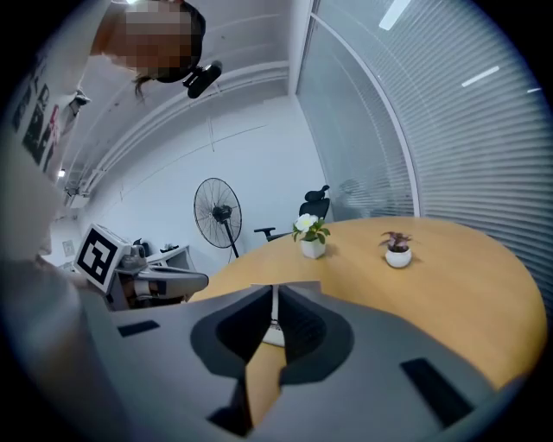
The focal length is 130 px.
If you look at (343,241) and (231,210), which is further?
(231,210)

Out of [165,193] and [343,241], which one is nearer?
[343,241]

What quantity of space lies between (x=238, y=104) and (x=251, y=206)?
170.4 cm

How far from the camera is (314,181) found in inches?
65.25

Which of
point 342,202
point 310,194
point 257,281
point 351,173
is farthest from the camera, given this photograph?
point 310,194

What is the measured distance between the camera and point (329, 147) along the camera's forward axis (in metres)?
1.169

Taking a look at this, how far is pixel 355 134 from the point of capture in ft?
2.480

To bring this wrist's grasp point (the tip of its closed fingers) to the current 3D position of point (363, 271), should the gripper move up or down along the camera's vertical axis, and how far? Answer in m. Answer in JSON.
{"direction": "down", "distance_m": 0.071}

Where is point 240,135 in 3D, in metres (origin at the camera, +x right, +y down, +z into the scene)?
(-0.562, -1.275, 1.661)

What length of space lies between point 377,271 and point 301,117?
1985 mm

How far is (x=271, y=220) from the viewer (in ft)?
5.850

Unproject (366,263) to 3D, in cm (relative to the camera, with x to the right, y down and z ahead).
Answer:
(23.7, 11.3, 30.5)

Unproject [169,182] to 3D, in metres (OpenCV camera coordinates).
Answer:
(-1.821, -0.659, 1.751)

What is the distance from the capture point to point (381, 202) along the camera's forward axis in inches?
29.23

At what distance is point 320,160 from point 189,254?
241.7cm

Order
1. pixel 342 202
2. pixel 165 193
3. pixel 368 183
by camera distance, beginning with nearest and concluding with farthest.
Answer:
pixel 368 183
pixel 342 202
pixel 165 193

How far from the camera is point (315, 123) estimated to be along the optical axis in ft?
4.090

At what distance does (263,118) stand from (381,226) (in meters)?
2.037

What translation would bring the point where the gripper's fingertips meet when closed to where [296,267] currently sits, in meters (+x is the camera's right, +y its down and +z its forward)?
(0.064, 0.093, 0.300)

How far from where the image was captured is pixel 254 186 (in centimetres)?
173.2

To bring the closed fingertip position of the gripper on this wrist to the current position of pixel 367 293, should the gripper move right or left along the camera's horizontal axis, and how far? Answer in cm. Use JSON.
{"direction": "right", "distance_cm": 18.3}

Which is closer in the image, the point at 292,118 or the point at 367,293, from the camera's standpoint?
the point at 367,293

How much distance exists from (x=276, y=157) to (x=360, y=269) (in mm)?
1726

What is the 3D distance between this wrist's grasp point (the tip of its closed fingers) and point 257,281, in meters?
0.308

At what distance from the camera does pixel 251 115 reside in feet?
5.339

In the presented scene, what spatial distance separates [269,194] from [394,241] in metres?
1.610

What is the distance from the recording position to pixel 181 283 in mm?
142
